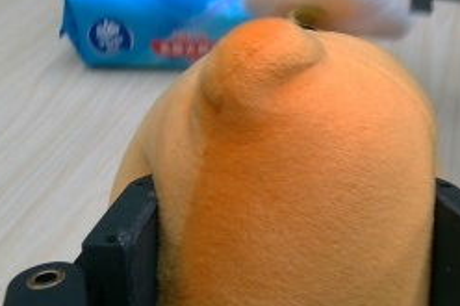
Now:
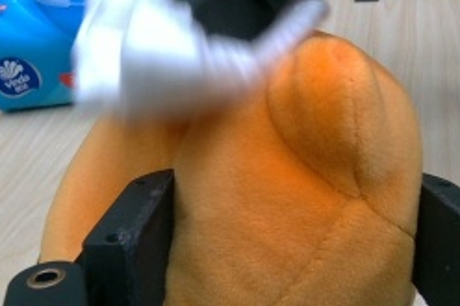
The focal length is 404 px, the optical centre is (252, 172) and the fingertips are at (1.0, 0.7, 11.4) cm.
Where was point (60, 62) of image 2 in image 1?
[154, 28]
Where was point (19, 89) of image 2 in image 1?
[111, 49]
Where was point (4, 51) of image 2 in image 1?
[106, 11]
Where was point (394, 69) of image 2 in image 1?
[441, 79]
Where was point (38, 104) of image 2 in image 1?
[123, 63]
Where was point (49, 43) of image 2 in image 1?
[147, 10]
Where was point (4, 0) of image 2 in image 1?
out of view
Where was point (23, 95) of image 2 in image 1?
[113, 54]
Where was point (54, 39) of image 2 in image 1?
[153, 7]
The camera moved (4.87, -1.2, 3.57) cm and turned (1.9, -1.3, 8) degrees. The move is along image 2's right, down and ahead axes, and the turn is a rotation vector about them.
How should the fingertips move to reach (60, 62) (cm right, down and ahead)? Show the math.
Same point in image 1: (154, 28)
Lens distortion: small
Without the rotation = (154, 28) rotated by (-1.9, 1.3, -8) degrees = (147, 58)
Shift in x = 147 - 60 = 87 px
Pixels from centre = 147 - 252 = -105 px
Depth = (focal length * move right - pixels from centre * move ahead) / shift = (404 * 4.87 - (-105) * 3.57) / 87 = (1967.48 - (-374.85)) / 87 = 2342.33 / 87 = 26.9 cm
Right of the camera = (x - centre x) * depth / focal length = (60 - 252) * 26.9 / 404 = -12.8 cm
Down from the camera = (y - centre y) * depth / focal length = (62 - 172) * 26.9 / 404 = -7.3 cm
From the fingertips = (right, down, depth) - fingertips = (-12.8, -7.3, 26.9) - (1.0, 0.7, 11.4) = (-13.8, -8.0, 15.5) cm
Between the fingers? no
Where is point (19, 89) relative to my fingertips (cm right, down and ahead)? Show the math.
Same point in image 1: (111, 49)
Lens distortion: small
Without the rotation = (111, 49) rotated by (-1.9, 1.3, -8) degrees = (108, 84)
Shift in x = 108 - 19 = 89 px
Pixels from centre = 108 - 252 = -144 px
Depth = (focal length * move right - pixels from centre * move ahead) / shift = (404 * 4.87 - (-144) * 3.57) / 89 = (1967.48 - (-514.08)) / 89 = 2481.56 / 89 = 27.9 cm
Right of the camera = (x - centre x) * depth / focal length = (19 - 252) * 27.9 / 404 = -16.1 cm
Down from the camera = (y - centre y) * depth / focal length = (89 - 172) * 27.9 / 404 = -5.7 cm
From the fingertips = (right, down, depth) - fingertips = (-16.1, -5.7, 27.9) - (1.0, 0.7, 11.4) = (-17.1, -6.4, 16.5) cm
Between the fingers? no
